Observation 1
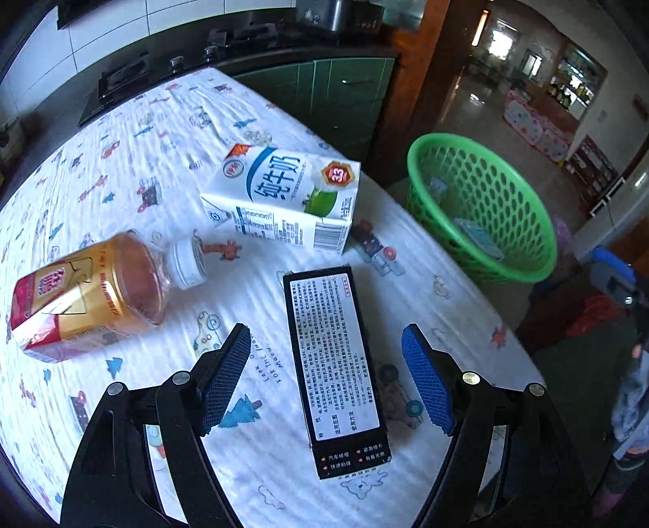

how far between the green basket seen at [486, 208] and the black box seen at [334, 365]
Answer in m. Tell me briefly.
Straight line: 0.435 meters.
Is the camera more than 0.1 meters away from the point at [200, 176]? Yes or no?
yes
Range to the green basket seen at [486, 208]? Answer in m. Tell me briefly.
It's 0.400 meters away.
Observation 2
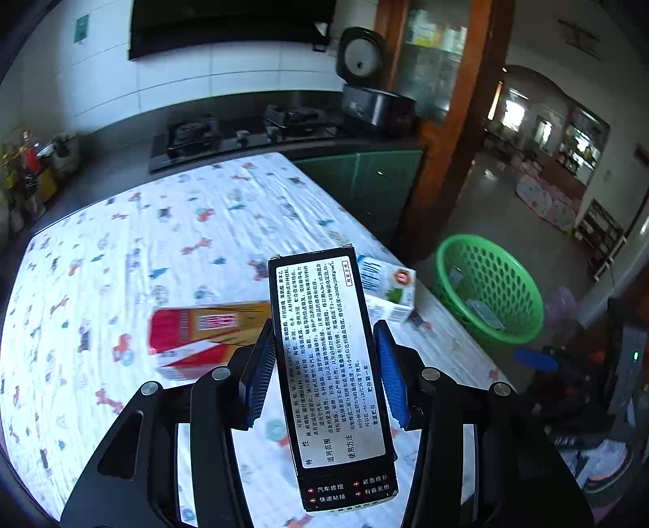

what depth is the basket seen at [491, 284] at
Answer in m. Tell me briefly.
0.519 meters from the camera.
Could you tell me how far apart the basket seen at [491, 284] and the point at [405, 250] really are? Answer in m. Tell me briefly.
Roughly 0.905 meters in a straight line.
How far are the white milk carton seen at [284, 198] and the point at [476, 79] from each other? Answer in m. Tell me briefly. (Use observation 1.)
Around 5.854 meters, point to point.
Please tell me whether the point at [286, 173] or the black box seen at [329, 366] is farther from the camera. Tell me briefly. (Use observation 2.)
The point at [286, 173] is farther.
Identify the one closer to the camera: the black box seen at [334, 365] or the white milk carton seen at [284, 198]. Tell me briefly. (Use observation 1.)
Should be the black box.
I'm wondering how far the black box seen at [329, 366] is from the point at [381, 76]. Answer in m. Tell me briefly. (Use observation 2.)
roughly 1.467 meters
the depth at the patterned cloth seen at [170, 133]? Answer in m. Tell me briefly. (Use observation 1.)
It's roughly 0.246 meters from the lens.
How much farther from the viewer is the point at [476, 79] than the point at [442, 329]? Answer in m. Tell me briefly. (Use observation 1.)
My estimate is 3.265 meters.
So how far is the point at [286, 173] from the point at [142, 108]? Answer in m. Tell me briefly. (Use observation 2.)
Around 0.826 meters, point to point.
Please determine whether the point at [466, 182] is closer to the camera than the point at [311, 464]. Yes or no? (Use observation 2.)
no
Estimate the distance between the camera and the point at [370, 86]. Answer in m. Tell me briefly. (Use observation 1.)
0.782 meters or so.
